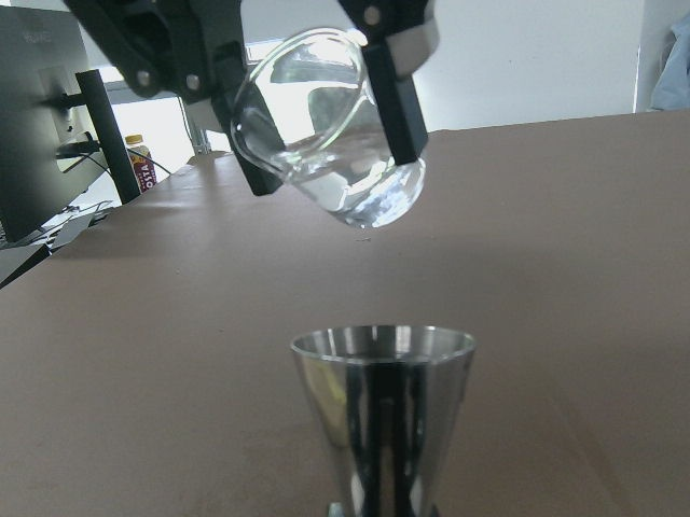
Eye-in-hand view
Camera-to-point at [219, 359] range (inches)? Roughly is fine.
18 in.
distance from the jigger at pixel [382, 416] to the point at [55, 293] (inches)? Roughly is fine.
24 in.
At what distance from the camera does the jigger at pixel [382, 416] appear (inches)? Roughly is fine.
5 in.
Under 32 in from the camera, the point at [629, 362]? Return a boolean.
True
